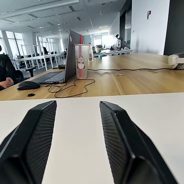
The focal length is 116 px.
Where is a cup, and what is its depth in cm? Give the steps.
Location: (81, 61)
Edge pixels: (82, 44), (82, 78)
Span in pixels = 78 - 44 = 34 px
Real span ≈ 16.4 cm
Depth = focal length · real span / span in pixels = 116 · 16.4 / 34 = 56.0 cm
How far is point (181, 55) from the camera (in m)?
0.55
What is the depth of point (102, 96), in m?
0.38
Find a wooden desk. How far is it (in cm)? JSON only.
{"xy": [142, 80], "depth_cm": 48.0}
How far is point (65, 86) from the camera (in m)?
0.54
